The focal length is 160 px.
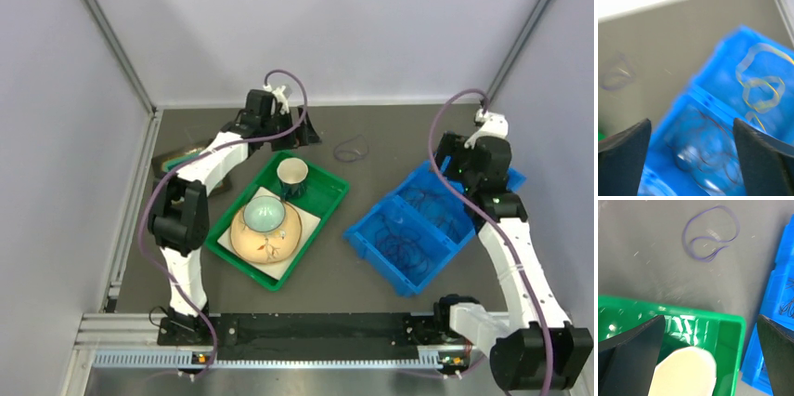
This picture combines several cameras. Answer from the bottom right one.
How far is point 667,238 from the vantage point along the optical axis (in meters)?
0.271

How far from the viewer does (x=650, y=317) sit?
0.853 ft

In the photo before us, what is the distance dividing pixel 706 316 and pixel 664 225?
0.536 feet

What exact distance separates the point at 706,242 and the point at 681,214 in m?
0.066

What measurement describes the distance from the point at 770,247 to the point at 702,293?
251 mm

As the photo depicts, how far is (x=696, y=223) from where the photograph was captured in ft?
0.977

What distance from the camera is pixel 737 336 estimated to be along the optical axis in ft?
0.960

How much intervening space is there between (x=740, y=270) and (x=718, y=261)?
2.65 inches

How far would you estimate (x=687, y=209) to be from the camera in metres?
0.287

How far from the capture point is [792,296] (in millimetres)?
484

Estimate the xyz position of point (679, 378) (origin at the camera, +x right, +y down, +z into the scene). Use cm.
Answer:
(-1.8, 8.4, 16.8)

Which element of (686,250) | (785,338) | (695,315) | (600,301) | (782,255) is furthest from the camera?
(782,255)

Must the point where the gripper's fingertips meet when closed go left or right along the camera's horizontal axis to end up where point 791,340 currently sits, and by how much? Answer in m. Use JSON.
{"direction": "right", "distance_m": 0.038}

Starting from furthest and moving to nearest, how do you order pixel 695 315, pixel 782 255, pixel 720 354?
pixel 782 255 → pixel 720 354 → pixel 695 315

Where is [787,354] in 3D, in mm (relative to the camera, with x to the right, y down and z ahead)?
(51, 31, 85)

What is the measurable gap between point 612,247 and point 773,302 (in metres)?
0.336

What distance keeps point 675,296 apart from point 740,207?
254mm

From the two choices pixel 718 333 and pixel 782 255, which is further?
pixel 782 255

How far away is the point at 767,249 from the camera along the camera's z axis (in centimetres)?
41.0

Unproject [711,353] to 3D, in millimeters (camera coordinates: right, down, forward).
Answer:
(32, 114, 328)

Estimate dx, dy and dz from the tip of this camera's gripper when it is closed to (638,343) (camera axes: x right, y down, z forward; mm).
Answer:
(-48, 8, -49)

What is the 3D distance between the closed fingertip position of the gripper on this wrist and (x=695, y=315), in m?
0.088

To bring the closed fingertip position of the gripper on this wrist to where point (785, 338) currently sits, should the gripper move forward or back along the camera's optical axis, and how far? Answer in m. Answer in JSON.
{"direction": "back", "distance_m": 0.061}

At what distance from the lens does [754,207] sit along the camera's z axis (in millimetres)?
377

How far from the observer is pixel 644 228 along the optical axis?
0.826ft

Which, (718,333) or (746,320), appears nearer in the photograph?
(718,333)

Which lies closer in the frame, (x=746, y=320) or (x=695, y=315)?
(x=695, y=315)
